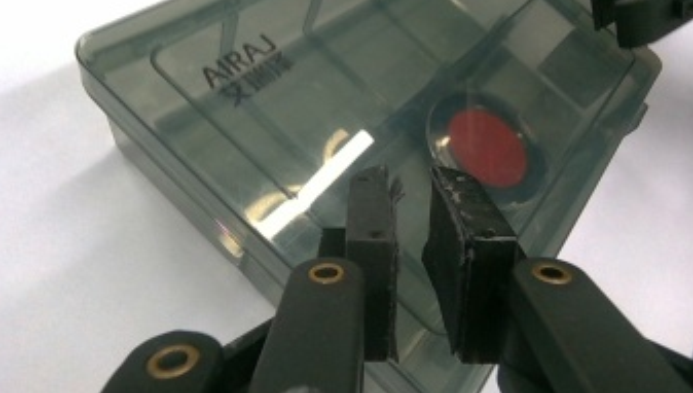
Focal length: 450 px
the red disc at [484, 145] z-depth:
0.196 metres
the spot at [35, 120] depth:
0.153 metres
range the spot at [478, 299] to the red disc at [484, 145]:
0.129 metres
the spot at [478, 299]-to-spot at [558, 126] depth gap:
0.148 metres
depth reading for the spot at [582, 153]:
0.186 metres
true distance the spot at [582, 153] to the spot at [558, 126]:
0.046 metres
